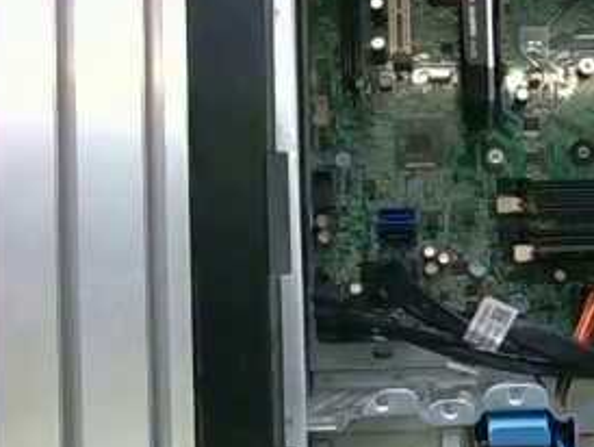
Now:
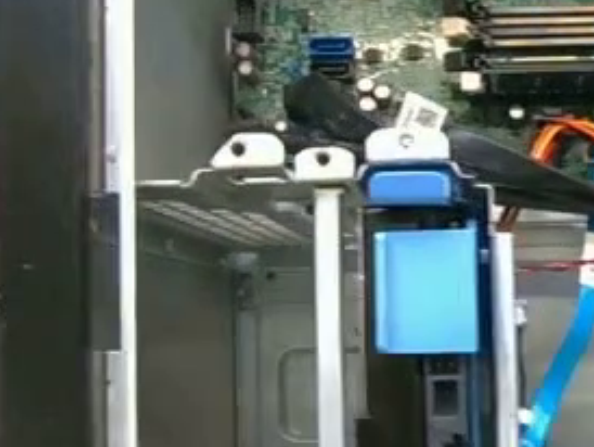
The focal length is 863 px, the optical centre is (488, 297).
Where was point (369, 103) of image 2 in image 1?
[433, 267]
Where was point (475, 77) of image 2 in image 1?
[527, 249]
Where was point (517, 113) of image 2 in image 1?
[560, 276]
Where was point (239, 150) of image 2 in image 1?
[382, 403]
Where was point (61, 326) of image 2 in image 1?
out of view
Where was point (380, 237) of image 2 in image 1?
out of view
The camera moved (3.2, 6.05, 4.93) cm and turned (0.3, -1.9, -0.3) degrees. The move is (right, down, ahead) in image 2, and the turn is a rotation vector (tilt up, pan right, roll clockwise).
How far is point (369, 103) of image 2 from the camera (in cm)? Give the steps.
Match in image 1: (433, 267)
Lens distortion: small
With the camera's turn undone = (433, 267) rotated by (-0.3, 1.9, 0.3) degrees = (462, 271)
Shift in y = 271 - 103 = 168 px
Pixels from centre = 271 - 297 = -26 px
Depth = (focal length · move down - pixels from centre · move ahead) / shift = (863 · 6.05 - (-26) · 4.93) / 168 = (5221.15 - (-128.18)) / 168 = 5349.33 / 168 = 31.8 cm
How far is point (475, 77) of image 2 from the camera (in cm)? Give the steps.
Match in image 1: (527, 249)
Lens distortion: small
With the camera's turn undone = (527, 249) rotated by (-0.3, 1.9, 0.3) degrees = (556, 254)
Shift in y = 254 - 77 = 177 px
Pixels from centre = 254 - 297 = -43 px
Depth = (focal length · move down - pixels from centre · move ahead) / shift = (863 · 6.05 - (-43) · 4.93) / 177 = (5221.15 - (-211.99)) / 177 = 5433.14 / 177 = 30.7 cm
